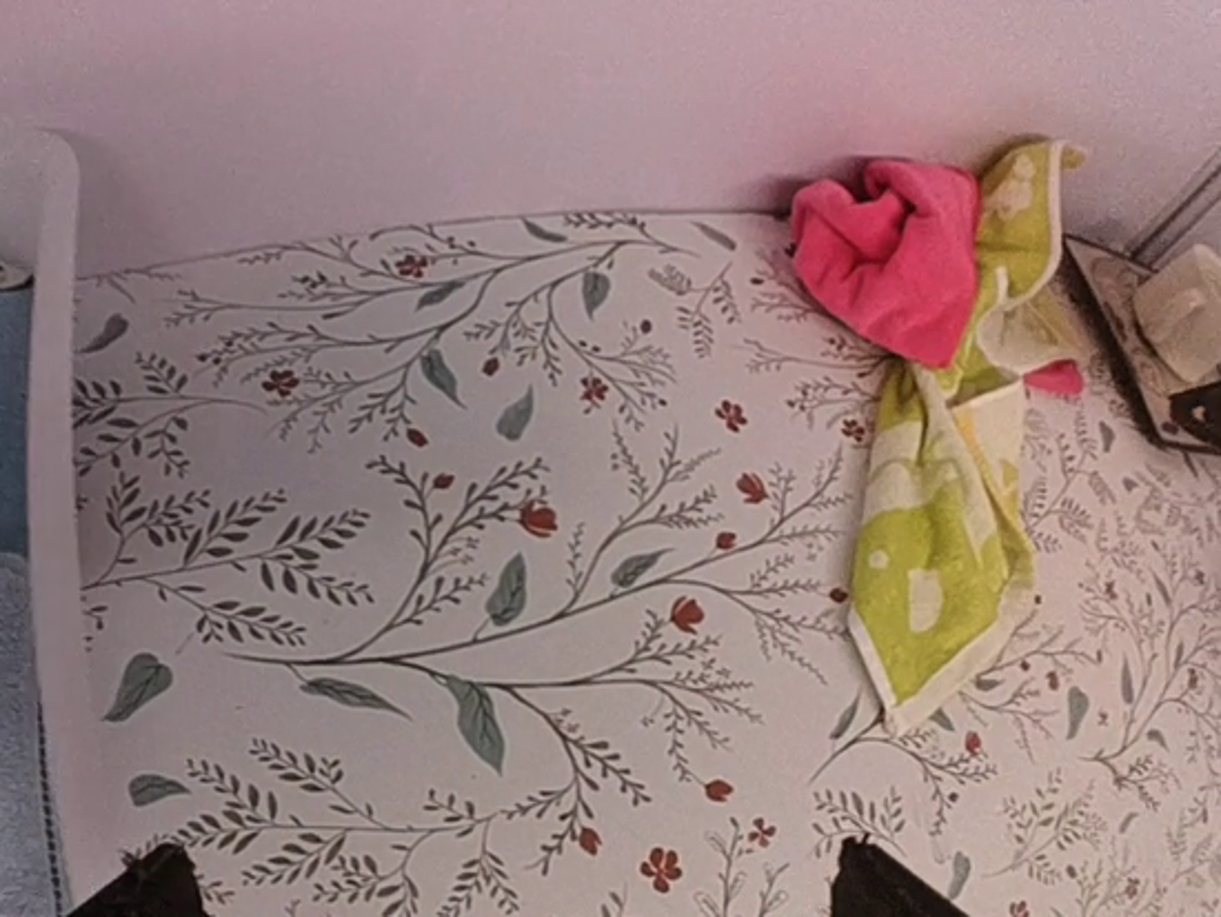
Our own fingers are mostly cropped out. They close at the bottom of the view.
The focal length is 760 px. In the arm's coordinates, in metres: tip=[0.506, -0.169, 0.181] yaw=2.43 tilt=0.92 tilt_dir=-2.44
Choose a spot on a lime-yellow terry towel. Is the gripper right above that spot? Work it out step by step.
Lime-yellow terry towel: pixel (944, 562)
Spot straight below the gripper: (421, 871)
Offset right in the picture ≈ 0.251 m
Offset up in the picture ≈ 0.130 m
Picture right, in the arm's axes = (cos(yaw), sin(yaw)) = (cos(2.43), sin(2.43)) = (-0.757, 0.653)
Picture up, in the arm's axes = (-sin(yaw), cos(yaw)) = (-0.653, -0.757)
Move = offset right × picture right + offset up × picture up = 0.251 × (-0.757, 0.653) + 0.130 × (-0.653, -0.757) = (-0.275, 0.065) m
Goal = tip + move = (0.506, -0.169) + (-0.275, 0.065) = (0.231, -0.104) m
Distance to move = √((-0.275)² + 0.065²) = 0.283 m
Lined up (within 0.02 m)? 0.283 ≥ 0.02, so no
